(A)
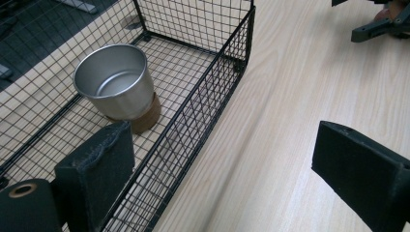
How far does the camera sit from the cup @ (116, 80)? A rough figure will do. About 27 centimeters.
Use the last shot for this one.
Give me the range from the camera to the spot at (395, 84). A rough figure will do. About 30 centimeters.
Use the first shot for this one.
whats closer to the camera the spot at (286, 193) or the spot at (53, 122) The spot at (286, 193).
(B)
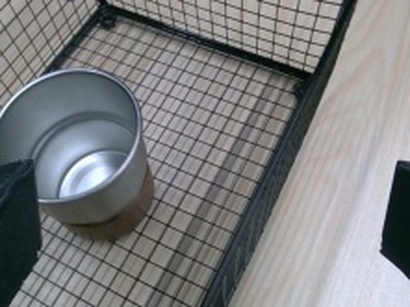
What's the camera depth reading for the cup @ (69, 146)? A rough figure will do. About 26 centimeters.
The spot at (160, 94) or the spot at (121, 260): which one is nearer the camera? The spot at (121, 260).
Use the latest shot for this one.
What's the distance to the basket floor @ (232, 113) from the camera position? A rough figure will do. About 31 centimeters.
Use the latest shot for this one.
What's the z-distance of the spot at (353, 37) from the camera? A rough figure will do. About 34 centimeters.
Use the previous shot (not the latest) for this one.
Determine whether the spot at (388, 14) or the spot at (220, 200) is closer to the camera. The spot at (220, 200).
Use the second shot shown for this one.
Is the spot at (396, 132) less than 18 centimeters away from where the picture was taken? No.
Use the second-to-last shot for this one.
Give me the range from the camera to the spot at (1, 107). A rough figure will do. About 32 centimeters.
